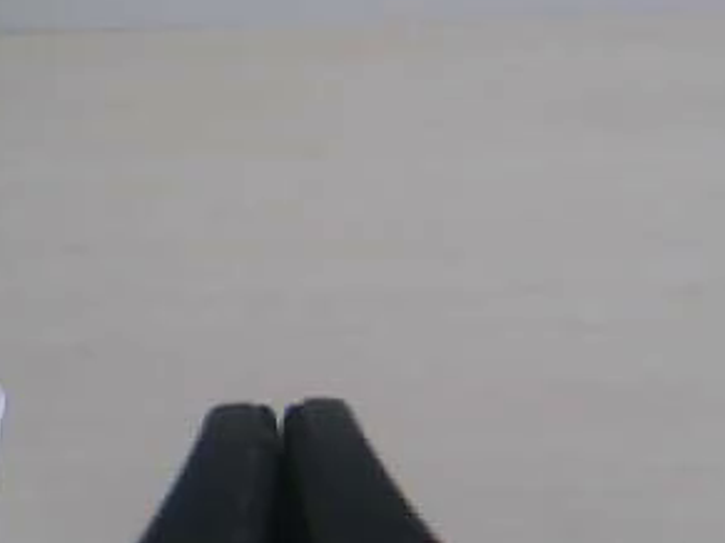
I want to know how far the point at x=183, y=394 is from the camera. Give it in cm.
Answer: Approx. 43.6 centimeters
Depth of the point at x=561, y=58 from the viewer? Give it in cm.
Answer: Approx. 68.6 centimeters
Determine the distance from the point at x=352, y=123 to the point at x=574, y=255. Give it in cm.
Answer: Approx. 14.8 centimeters
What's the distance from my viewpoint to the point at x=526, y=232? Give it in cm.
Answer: Approx. 53.2 centimeters
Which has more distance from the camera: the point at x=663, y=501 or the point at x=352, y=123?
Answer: The point at x=352, y=123
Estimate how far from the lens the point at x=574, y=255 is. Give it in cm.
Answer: Approx. 51.8 centimeters
